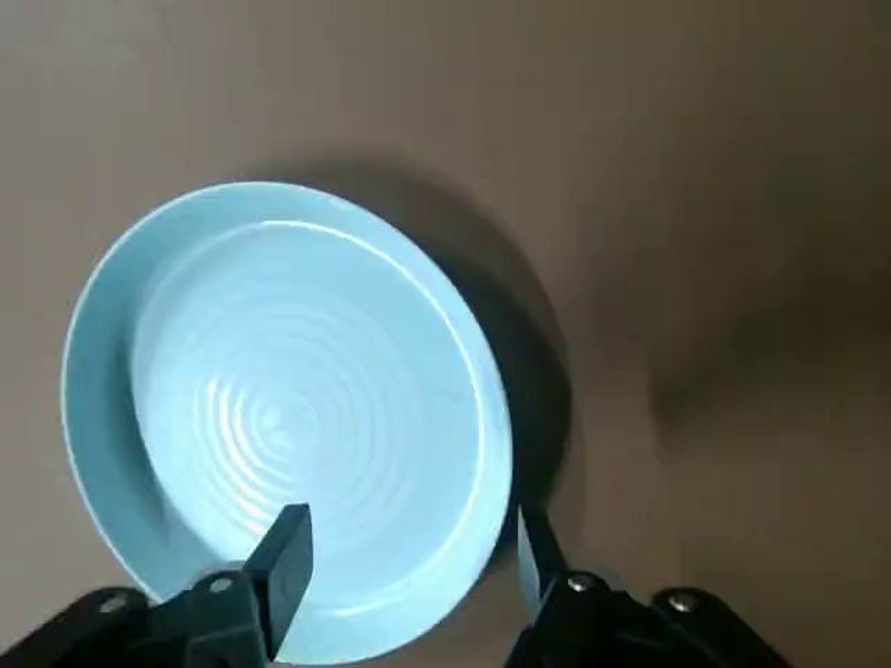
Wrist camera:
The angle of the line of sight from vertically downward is 15°.
